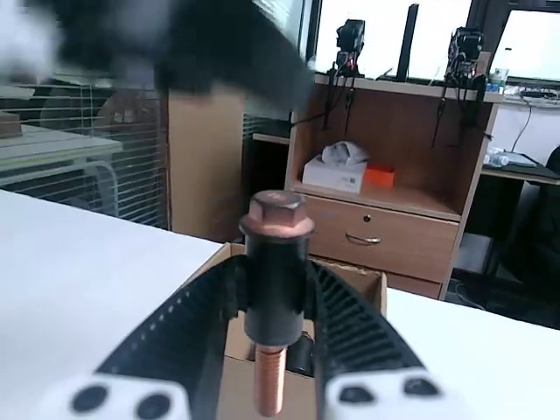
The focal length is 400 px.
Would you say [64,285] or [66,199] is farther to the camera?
[66,199]

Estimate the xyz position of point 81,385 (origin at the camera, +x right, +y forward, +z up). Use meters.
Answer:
(-0.034, 0.069, -0.031)

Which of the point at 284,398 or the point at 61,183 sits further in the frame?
the point at 61,183

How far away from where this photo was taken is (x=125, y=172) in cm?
91.2

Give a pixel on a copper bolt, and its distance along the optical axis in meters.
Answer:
(277, 211), 0.109 meters

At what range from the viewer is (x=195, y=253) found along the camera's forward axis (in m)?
0.437

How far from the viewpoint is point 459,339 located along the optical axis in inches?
13.12

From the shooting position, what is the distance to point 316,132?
1105 millimetres

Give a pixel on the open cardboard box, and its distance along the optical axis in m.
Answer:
(359,278), 0.332 m

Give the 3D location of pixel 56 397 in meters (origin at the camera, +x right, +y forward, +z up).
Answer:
(-0.037, 0.066, -0.032)

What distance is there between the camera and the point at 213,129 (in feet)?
3.422

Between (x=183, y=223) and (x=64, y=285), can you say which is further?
(x=183, y=223)

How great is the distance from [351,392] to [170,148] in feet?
2.854

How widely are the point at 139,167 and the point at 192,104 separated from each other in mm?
195

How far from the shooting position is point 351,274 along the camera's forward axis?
333mm

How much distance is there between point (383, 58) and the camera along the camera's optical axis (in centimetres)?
132.8

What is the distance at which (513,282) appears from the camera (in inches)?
53.24

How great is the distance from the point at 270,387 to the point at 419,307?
0.884 feet

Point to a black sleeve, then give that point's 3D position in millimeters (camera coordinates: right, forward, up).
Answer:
(276, 302), at (0, 114, -28)

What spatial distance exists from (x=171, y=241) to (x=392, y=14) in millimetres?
1186
